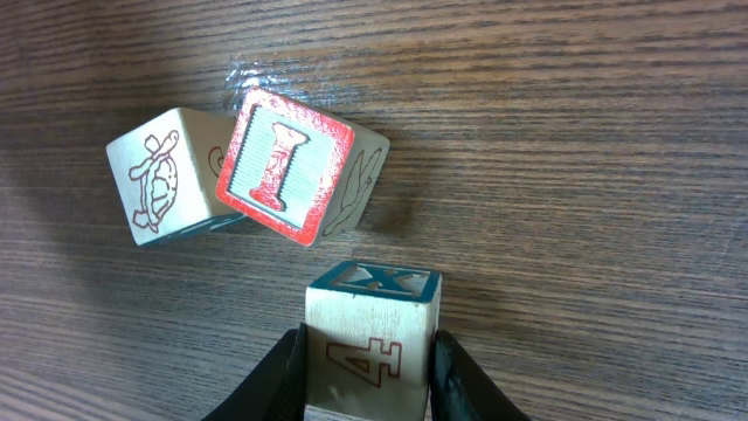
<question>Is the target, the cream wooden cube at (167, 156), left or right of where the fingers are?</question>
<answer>left</answer>
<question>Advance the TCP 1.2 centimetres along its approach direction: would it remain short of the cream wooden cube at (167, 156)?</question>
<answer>Yes.</answer>
